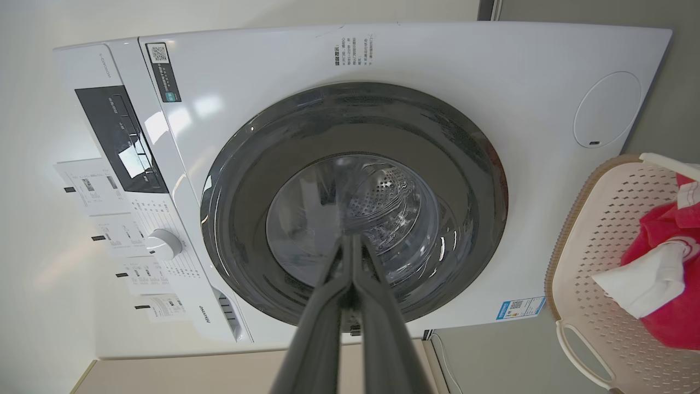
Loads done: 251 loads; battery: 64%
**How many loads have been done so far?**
251 loads

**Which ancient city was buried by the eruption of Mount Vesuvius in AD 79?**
Pompeii

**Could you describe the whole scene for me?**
The view is turned on its side and shows a white washing machine with its round door and metal drum in the middle. A perforated beige basket holding red and white cloth sits on one side, and papers hang on the wall near the control panel. Dark gripper fingers reach in toward the door.

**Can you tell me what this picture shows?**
A gripper is pointed at a white front-loading appliance with a round dark-rimmed door, seen sideways, with a container of fabric items nearby.

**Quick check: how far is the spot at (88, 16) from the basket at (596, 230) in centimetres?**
107.5 cm

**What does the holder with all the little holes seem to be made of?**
It seems to be made of plastic.

